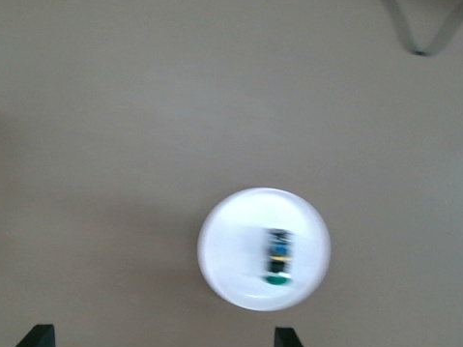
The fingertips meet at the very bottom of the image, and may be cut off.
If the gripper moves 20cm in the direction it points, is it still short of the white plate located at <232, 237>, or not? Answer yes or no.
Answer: yes
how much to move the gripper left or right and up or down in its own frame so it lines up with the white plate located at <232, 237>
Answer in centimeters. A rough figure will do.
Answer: 7cm to the right; 4cm down
